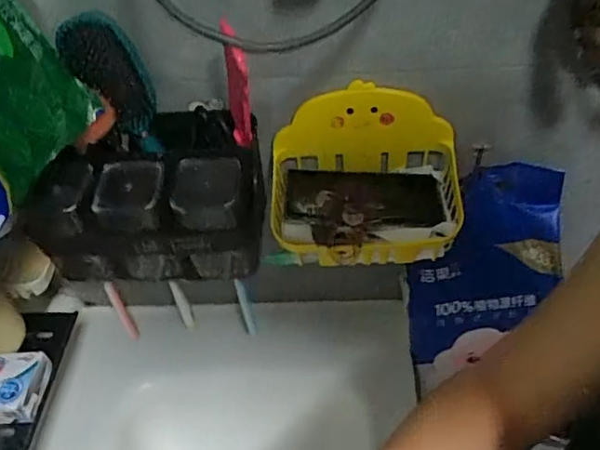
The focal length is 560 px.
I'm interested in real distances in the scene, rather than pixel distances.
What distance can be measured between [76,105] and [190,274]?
197 mm

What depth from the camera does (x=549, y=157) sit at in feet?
1.933

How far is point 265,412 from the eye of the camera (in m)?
0.726

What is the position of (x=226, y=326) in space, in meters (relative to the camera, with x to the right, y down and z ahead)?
(-0.102, 0.141, 0.772)

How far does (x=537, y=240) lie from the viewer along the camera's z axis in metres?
0.636

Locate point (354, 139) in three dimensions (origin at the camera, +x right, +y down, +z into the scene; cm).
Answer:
(5.8, -9.0, 58.8)

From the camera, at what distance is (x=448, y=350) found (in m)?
0.699

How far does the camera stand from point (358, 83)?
1.790 feet

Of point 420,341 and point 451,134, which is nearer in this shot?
point 451,134

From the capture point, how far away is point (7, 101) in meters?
0.432

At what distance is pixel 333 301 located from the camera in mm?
785

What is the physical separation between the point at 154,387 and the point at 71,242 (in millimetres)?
260

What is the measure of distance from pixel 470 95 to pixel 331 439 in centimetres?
45.9

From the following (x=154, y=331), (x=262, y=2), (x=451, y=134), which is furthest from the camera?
(x=154, y=331)

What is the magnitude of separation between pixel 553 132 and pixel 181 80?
379mm

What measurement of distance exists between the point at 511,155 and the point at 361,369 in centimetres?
32.2

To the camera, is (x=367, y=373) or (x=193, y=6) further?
(x=367, y=373)

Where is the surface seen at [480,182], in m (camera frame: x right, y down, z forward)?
(0.200, -0.047, 0.618)

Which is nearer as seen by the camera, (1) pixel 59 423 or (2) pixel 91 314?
(1) pixel 59 423

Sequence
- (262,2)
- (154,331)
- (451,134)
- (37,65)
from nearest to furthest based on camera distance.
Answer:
(37,65), (262,2), (451,134), (154,331)

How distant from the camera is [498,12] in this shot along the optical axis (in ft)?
1.643

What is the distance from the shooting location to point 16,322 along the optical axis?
59.4cm

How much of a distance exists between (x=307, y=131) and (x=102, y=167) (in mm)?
207
